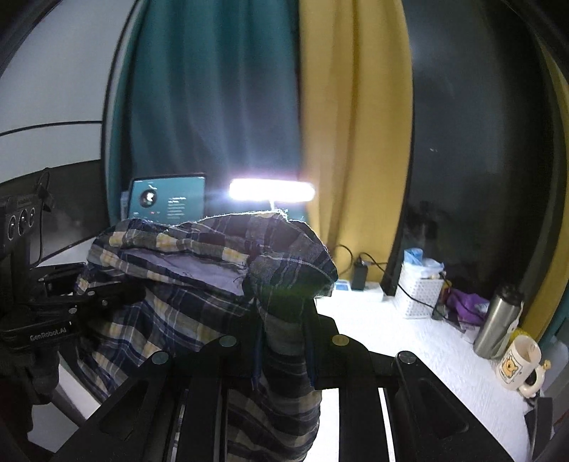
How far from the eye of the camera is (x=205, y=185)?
1.894 feet

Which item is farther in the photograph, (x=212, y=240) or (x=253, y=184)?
(x=253, y=184)

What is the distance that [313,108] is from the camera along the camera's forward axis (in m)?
0.37

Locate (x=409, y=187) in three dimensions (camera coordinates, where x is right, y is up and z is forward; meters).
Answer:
(0.292, 0.130, 0.436)

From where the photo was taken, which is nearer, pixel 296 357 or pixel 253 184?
pixel 296 357

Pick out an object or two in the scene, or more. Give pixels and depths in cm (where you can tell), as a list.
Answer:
- white tabletop (409, 341): 38.7 cm
- steel flask (498, 320)
- mug (519, 366)

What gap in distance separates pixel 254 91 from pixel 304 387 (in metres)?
0.53

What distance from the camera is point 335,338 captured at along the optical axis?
79 millimetres

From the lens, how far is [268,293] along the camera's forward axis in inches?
3.95

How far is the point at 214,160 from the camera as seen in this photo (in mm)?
532

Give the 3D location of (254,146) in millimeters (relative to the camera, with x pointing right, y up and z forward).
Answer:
(-66, 226, 471)

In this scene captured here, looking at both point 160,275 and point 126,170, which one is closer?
point 160,275

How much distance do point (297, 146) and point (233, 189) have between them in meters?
0.15

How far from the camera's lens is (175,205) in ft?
1.78

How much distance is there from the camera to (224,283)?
4.92 inches

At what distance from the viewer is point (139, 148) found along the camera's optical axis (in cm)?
56.5

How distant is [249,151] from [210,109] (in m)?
0.17

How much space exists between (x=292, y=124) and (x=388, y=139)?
8.32 inches
